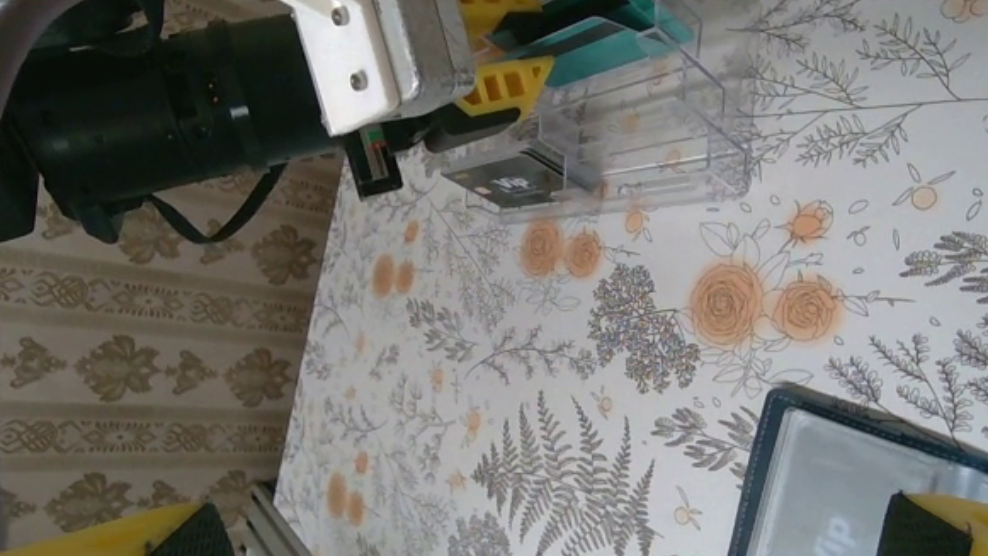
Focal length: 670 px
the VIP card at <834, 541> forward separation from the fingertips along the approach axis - 4.6 inches
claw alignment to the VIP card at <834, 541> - right by 4.3 inches, down by 5.1 inches
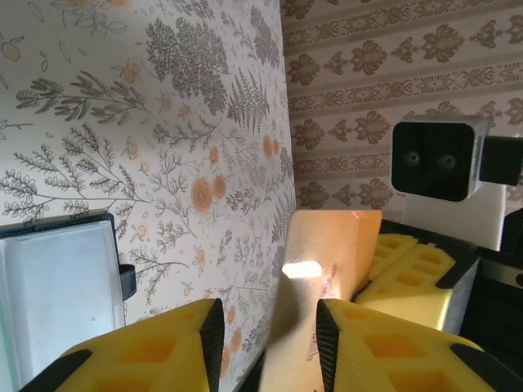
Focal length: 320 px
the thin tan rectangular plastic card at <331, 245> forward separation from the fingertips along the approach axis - 0.4 inches
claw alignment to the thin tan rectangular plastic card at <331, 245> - right by 0.7 inches, up by 0.7 inches
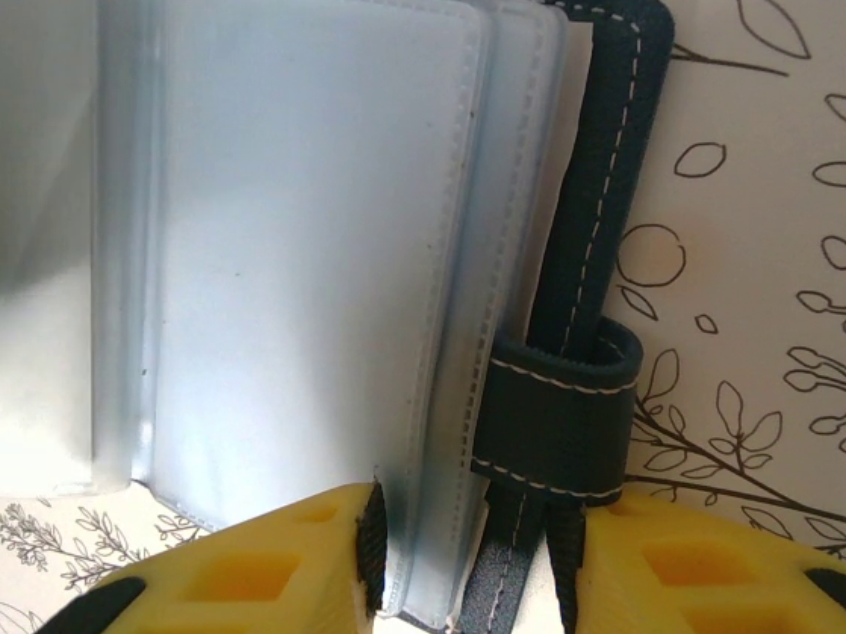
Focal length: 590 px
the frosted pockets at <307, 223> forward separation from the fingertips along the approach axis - 0.4 inches
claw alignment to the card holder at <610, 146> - right by 0.7 inches, up by 2.2 inches
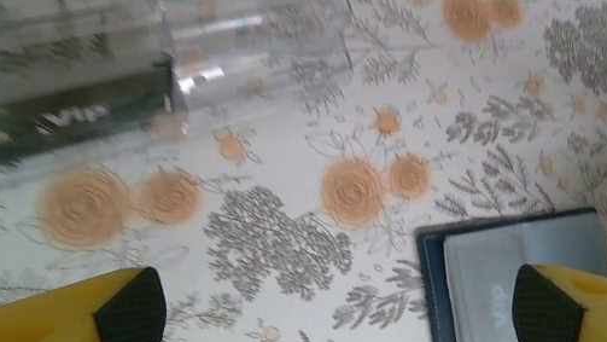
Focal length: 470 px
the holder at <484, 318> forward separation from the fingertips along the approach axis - 5.3 inches
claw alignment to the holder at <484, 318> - right by 3.7 inches, down by 6.5 inches
